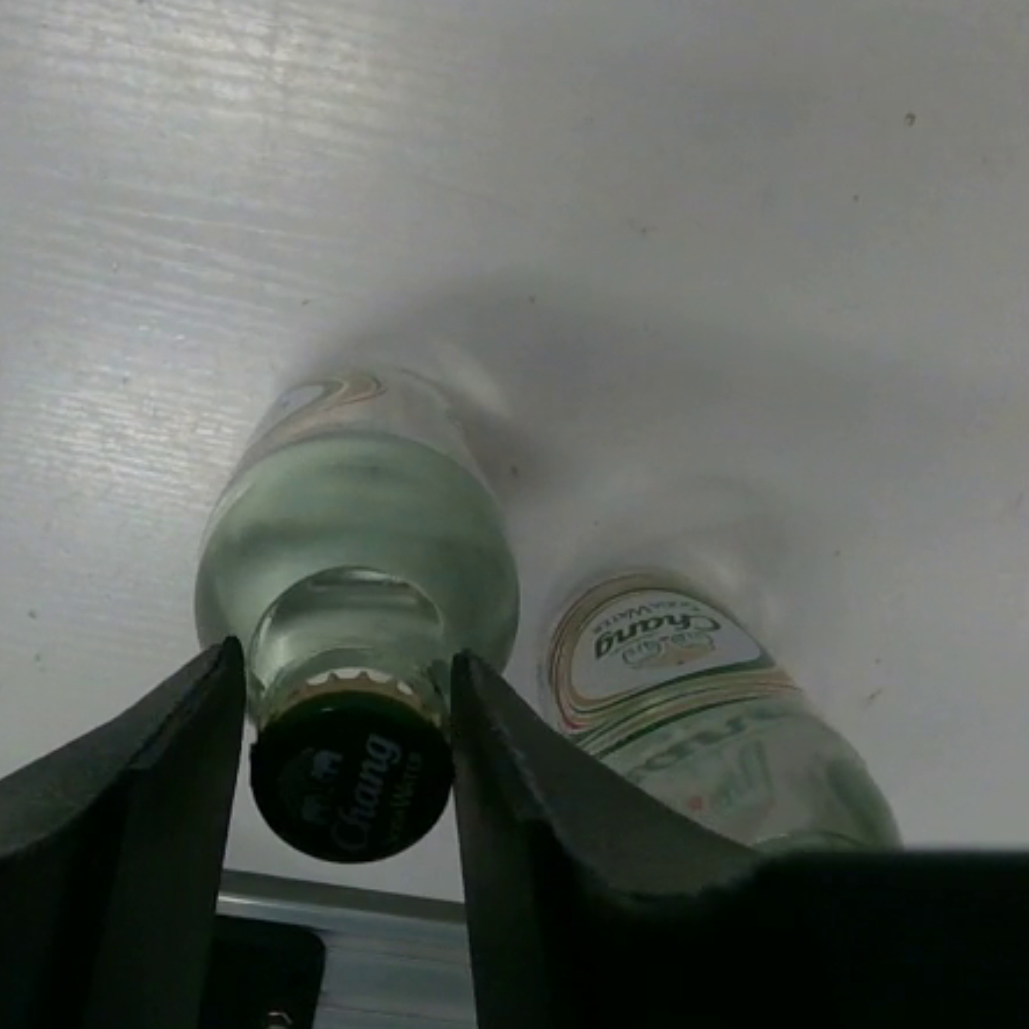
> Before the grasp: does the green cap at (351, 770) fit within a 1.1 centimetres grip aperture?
No
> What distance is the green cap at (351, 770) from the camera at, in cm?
Around 12.0 centimetres
